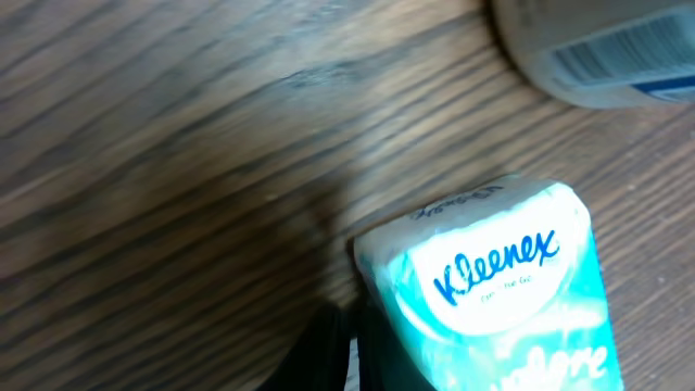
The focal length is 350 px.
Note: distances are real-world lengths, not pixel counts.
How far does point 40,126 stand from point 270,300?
0.065 m

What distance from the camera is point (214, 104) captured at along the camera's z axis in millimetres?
83

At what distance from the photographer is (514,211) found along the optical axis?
78 millimetres

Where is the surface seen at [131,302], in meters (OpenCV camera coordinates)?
(-0.053, 0.026, 0.086)

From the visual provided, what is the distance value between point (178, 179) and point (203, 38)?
0.033m

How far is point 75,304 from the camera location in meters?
0.083

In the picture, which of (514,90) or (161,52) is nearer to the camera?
(161,52)

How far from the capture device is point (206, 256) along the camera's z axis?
0.288 ft

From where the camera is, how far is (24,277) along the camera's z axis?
8.0cm

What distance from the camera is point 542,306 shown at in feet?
0.264

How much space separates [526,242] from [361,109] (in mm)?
50

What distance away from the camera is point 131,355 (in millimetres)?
87

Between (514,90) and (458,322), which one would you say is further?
(514,90)

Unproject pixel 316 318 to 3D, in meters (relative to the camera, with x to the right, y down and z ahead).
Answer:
(-0.008, 0.028, 0.082)

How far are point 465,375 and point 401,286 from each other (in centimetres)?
2.6

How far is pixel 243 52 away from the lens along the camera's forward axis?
0.083 meters
